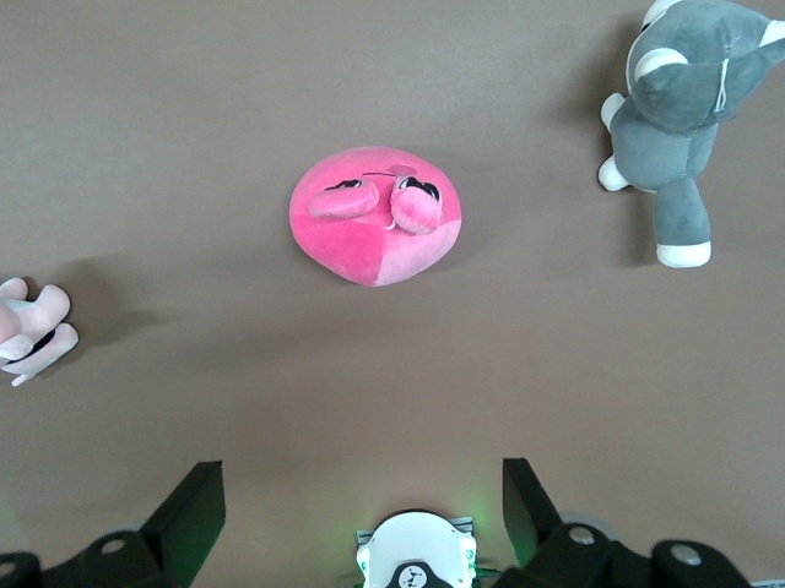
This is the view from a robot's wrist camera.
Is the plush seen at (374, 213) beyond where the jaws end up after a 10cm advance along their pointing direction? Yes.
